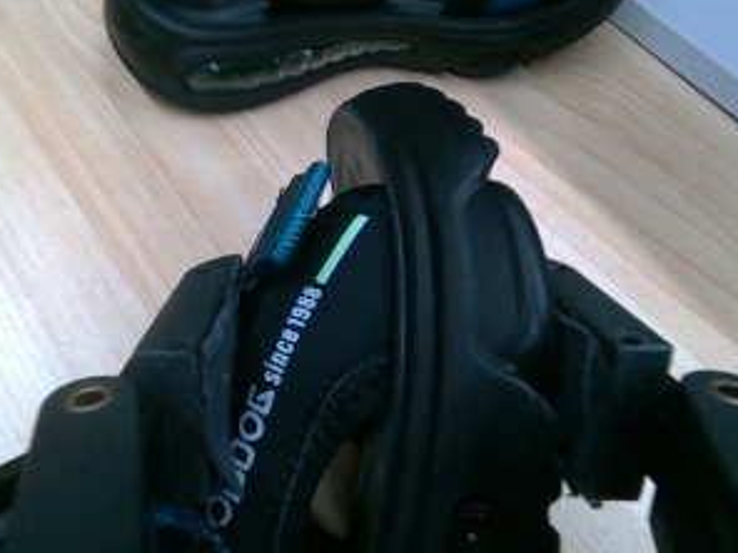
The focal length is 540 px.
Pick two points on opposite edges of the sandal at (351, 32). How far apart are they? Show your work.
True size: about 17.0 cm
Endpoints: (110, 32), (589, 32)
Size in the image = 589 - 110 = 479 px
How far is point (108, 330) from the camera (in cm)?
15.4
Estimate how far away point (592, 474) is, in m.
0.075
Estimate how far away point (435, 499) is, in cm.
6.8
